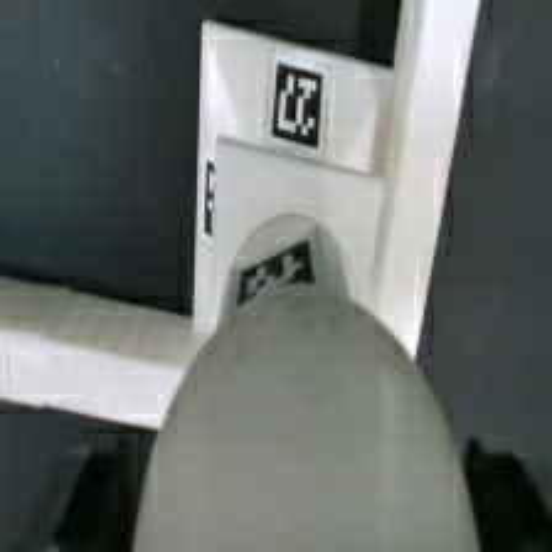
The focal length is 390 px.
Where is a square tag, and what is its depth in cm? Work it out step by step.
Pixel: (296, 89)
Edge pixels: (270, 104), (326, 107)
Size in the image = √((326 − 270)² + (107 − 104)²) = 56 px
Real size ≈ 2.5 cm
Depth = focal length × real size / size in the image = 390 × 2.5 / 56 = 17.4 cm
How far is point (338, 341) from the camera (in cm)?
7.6
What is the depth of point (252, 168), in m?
0.128
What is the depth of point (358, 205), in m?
0.131
